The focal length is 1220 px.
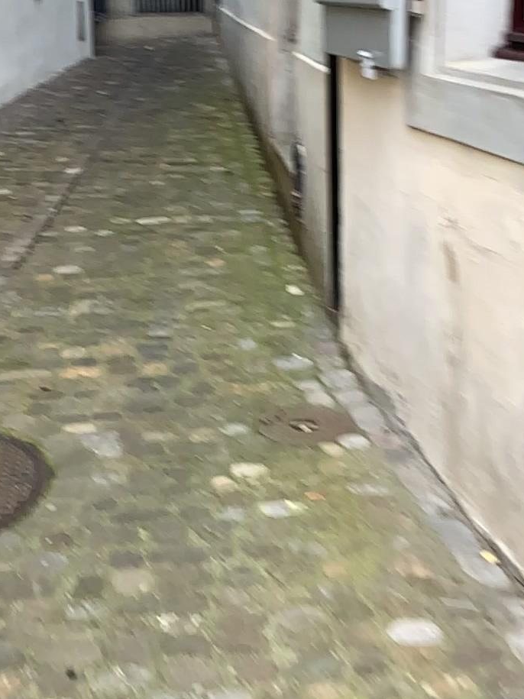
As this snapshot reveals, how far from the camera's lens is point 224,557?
268cm

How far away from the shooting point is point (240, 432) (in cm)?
329

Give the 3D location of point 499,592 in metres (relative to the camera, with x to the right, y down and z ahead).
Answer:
(0.47, 0.48, 2.56)

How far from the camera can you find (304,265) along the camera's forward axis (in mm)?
4479

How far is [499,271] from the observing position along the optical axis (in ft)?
8.38

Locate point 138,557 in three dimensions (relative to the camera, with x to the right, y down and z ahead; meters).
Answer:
(-0.27, 0.44, 2.68)

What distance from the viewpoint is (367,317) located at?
3.57m

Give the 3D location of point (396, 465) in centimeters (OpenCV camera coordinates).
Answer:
(33, 28, 311)

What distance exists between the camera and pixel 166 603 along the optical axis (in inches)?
98.8

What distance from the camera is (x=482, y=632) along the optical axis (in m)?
2.43

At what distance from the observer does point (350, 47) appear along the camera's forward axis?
3.15 meters

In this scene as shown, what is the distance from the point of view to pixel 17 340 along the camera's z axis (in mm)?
3952
